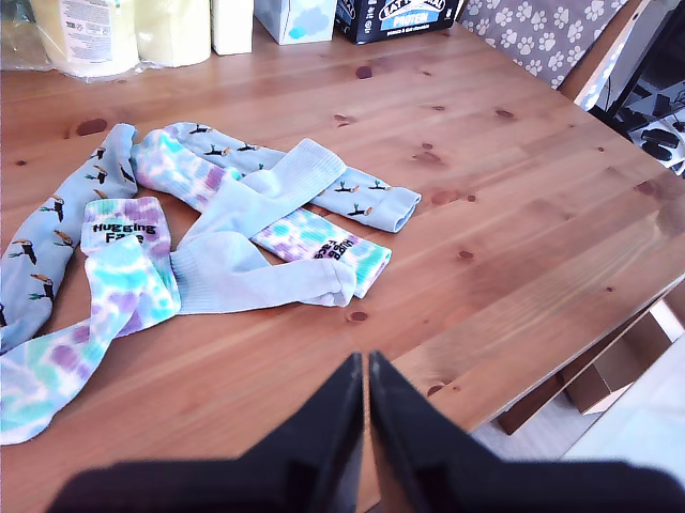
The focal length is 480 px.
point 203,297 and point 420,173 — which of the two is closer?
point 203,297

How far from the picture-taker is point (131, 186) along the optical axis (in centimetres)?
51.3

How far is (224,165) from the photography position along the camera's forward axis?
559 millimetres

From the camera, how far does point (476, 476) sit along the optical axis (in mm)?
55

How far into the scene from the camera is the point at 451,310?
49.2 centimetres

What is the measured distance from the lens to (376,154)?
64.1 cm

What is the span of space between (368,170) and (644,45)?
0.91m

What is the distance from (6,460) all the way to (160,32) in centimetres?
54.8

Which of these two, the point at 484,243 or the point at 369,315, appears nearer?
the point at 369,315

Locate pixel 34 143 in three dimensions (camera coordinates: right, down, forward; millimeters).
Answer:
(-353, -133, 545)

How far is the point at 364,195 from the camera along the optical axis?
22.48 inches

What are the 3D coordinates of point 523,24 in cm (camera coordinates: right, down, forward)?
(32.5, -44.7, 91.1)

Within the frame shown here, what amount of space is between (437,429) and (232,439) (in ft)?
1.05

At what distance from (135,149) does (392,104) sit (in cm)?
37.5

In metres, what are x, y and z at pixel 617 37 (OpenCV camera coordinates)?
(0.441, -0.371, 0.801)

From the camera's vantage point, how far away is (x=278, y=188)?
53.5 cm

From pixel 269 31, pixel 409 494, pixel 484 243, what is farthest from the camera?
pixel 269 31

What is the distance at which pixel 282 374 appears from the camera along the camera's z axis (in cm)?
41.5

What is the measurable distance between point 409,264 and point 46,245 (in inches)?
13.67

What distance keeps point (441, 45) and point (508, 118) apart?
0.23 meters

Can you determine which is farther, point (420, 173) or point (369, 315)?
point (420, 173)

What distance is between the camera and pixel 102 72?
63.8 cm

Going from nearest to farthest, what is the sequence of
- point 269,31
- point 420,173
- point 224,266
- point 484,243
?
point 224,266 → point 484,243 → point 420,173 → point 269,31
